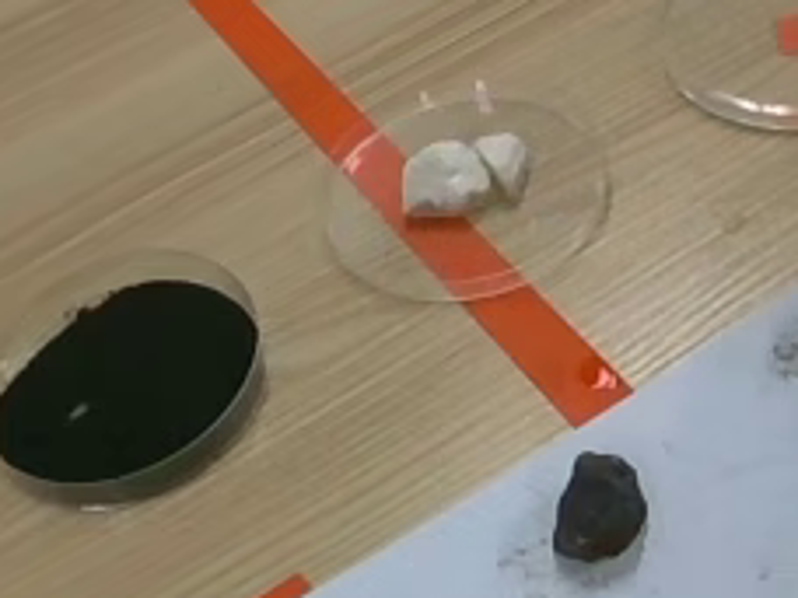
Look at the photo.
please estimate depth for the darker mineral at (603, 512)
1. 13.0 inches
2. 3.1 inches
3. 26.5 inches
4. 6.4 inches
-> 1
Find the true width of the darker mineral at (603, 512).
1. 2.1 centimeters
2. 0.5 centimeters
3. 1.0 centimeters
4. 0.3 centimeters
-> 1
